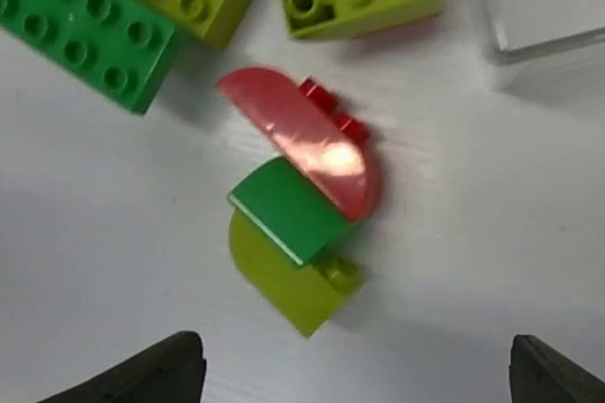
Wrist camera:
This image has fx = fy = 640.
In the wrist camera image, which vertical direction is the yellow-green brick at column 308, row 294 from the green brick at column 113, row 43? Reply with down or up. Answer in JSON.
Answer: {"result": "down"}
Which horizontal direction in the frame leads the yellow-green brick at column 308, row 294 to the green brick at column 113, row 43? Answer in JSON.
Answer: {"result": "left"}
